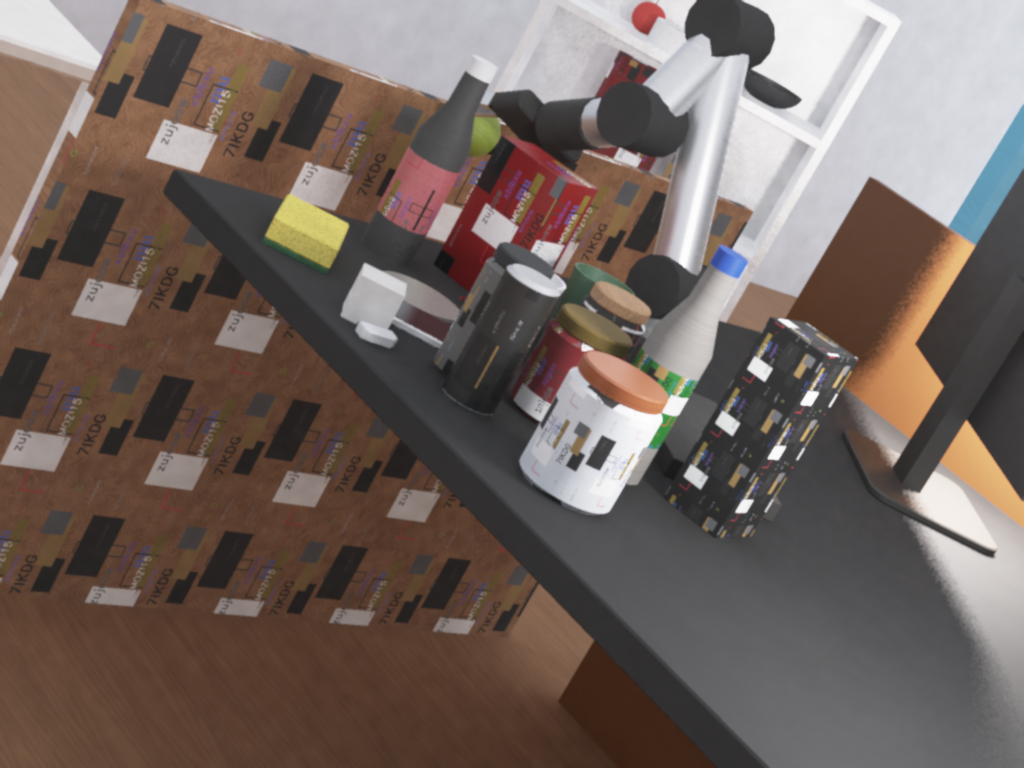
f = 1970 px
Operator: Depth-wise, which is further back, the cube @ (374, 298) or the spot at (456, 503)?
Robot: spot at (456, 503)
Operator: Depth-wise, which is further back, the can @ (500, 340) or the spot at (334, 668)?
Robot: spot at (334, 668)
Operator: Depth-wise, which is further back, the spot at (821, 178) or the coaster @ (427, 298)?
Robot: spot at (821, 178)
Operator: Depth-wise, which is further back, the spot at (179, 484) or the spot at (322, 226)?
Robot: spot at (179, 484)
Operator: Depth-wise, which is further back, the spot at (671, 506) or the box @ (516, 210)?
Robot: box @ (516, 210)
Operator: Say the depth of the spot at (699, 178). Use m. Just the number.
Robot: 2.17
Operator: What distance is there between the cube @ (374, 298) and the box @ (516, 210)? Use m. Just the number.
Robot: 0.32
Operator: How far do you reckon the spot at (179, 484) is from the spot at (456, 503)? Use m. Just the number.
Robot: 0.47
